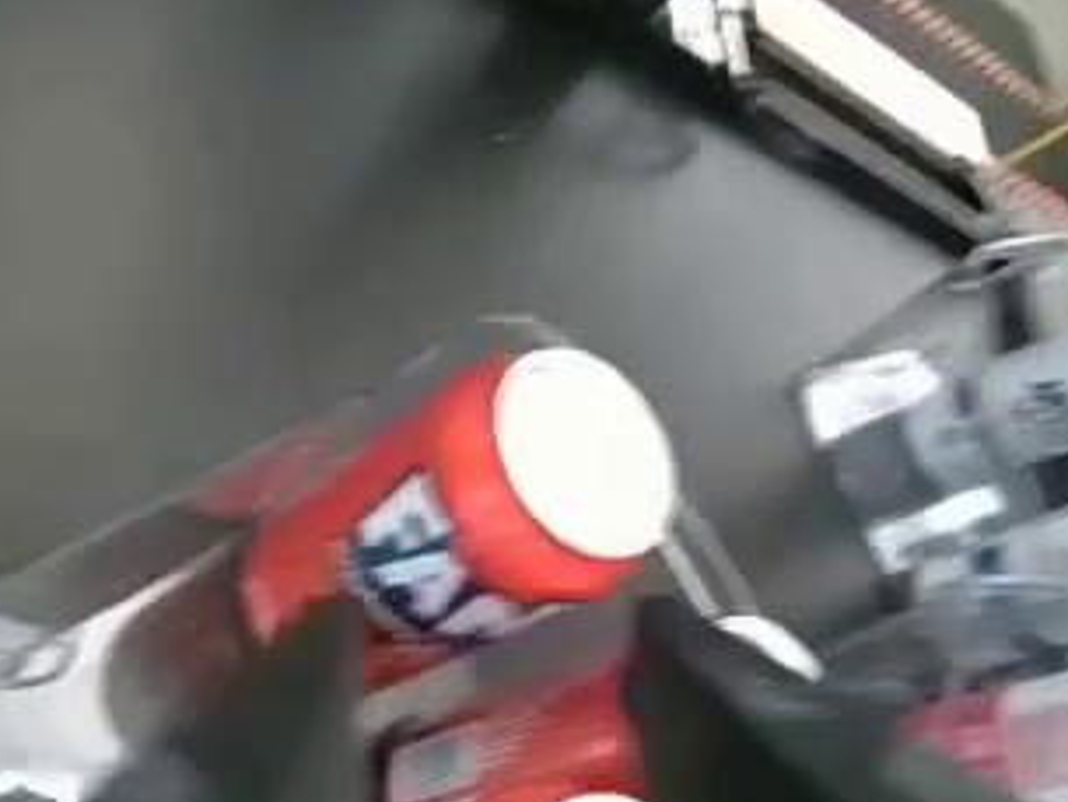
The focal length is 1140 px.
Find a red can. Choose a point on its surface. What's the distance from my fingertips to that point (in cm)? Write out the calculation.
Where the fingertips would meet: pixel (487, 646), depth ≈ 10.9 cm
Red can: pixel (498, 506), depth ≈ 25.0 cm
Forward = object depth - fingertip depth = 25.0 - 10.9 = 14.1 cm
Right of the fingertips ≈ 1.6 cm
Down from the fingertips ≈ -0.7 cm
Straight-line distance = √(forward² + right² + down²) = √(14.1² + 1.6² + (-0.7)²) = 14.2 cm
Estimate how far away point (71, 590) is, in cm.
31.7
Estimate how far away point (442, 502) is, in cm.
25.5
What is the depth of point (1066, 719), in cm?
41.8
